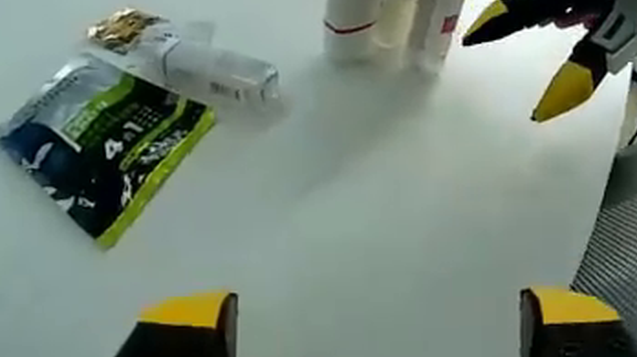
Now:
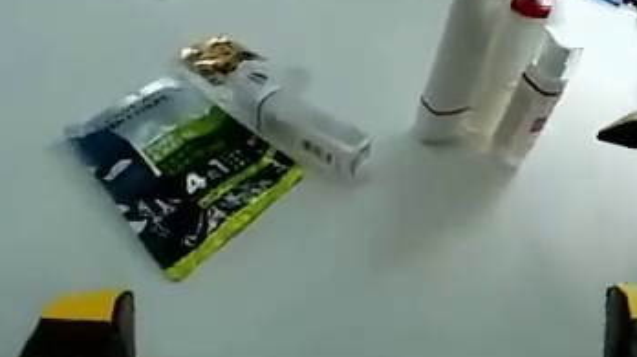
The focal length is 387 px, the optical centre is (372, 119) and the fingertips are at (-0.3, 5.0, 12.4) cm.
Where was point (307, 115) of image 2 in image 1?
[208, 58]
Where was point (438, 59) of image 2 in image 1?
out of view
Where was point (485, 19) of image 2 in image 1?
out of view
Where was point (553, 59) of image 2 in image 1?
out of view
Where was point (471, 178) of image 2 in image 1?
[391, 90]
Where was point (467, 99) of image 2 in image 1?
[370, 13]
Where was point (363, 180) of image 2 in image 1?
[279, 111]
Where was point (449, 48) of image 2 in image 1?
out of view
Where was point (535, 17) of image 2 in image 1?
out of view
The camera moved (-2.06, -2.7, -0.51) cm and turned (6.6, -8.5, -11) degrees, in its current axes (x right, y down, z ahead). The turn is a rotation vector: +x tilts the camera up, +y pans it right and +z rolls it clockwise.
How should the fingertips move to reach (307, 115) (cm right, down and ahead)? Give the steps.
Match in image 1: (208, 58)
Lens distortion: too large to triangulate
Depth ≈ 27.3 cm
Right of the camera = (x - centre x) · depth / focal length = (307 - 372) · 27.3 / 387 = -4.6 cm
Down from the camera = (y - centre y) · depth / focal length = (115 - 119) · 27.3 / 387 = -0.3 cm
Offset = (right, down, depth) - fingertips = (-4.6, -0.3, 27.3) - (-0.3, 5.0, 12.4) = (-4.3, -5.3, 14.9) cm
Is that point where the fingertips would close? no
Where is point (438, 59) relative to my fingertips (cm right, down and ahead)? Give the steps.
Match in image 1: out of view, so can't triangulate
Depth ≈ 28.0 cm
Right of the camera = (x - centre x) · depth / focal length = (438 - 372) · 28.0 / 387 = 4.8 cm
Down from the camera = (y - centre y) · depth / focal length = (59 - 119) · 28.0 / 387 = -4.3 cm
Offset = (right, down, depth) - fingertips = (4.8, -4.3, 28.0) - (-0.3, 5.0, 12.4) = (5.1, -9.3, 15.6) cm
Is that point where the fingertips would close? no
